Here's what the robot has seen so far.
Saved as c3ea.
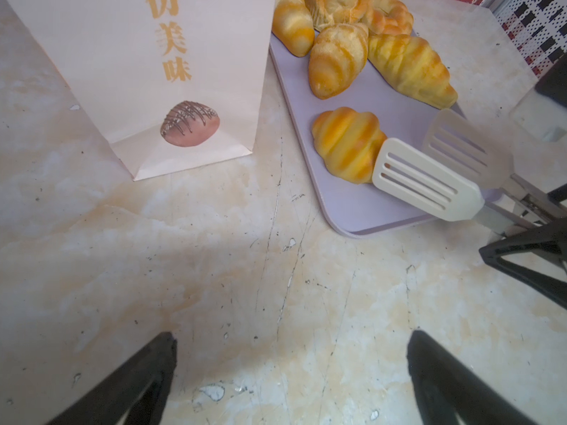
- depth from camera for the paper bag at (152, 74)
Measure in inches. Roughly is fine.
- 5 inches
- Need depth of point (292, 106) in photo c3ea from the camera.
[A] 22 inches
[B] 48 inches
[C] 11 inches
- C
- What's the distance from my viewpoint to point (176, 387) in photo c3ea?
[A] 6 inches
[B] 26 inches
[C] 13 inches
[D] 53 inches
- A
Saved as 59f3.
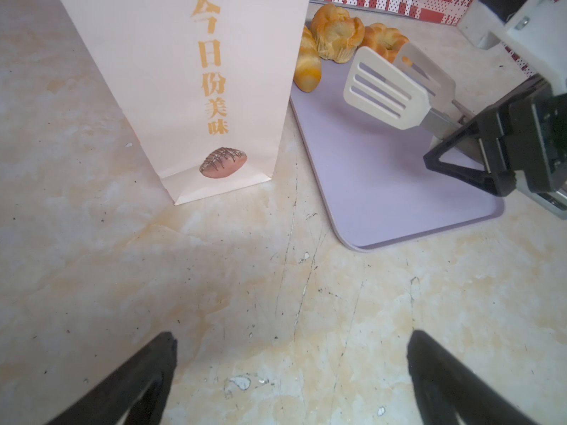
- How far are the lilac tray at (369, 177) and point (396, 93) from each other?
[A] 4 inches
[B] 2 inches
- A
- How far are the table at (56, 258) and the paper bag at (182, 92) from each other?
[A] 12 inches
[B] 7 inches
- B
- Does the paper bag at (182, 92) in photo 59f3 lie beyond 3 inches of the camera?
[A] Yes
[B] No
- A
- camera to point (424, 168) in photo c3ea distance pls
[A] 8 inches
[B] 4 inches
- A
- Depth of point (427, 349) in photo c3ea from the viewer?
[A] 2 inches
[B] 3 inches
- B
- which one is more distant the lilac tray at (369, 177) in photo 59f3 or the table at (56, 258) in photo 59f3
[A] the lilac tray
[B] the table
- A
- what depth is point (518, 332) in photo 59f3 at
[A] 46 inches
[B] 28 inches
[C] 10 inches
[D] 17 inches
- C
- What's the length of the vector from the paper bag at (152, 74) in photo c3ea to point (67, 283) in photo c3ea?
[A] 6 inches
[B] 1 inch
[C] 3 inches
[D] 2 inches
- A
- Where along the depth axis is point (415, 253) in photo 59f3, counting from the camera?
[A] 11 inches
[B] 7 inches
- A
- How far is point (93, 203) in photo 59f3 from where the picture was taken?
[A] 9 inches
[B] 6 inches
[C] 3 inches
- A
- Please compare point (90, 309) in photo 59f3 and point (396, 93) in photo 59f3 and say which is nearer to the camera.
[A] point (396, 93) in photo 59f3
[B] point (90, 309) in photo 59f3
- B
